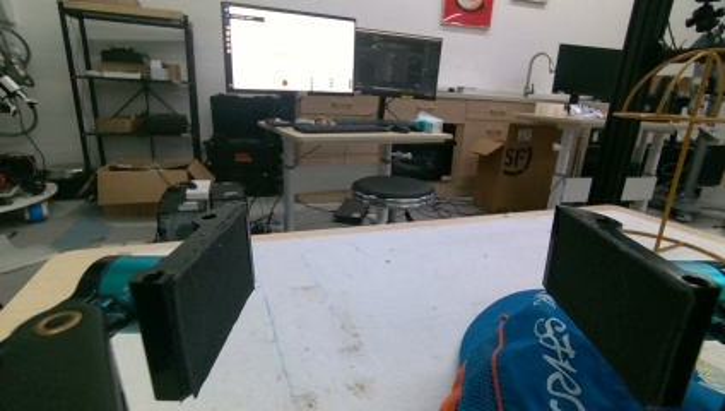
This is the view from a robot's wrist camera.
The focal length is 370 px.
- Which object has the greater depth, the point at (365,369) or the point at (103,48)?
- the point at (103,48)
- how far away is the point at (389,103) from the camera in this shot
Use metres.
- 2.69 metres
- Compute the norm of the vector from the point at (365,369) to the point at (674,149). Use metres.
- 3.95 metres
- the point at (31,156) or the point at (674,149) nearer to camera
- the point at (31,156)
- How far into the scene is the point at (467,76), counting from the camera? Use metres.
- 3.40 metres
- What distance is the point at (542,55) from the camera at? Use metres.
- 3.52 metres
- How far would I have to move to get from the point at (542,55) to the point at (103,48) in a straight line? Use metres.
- 3.67 metres
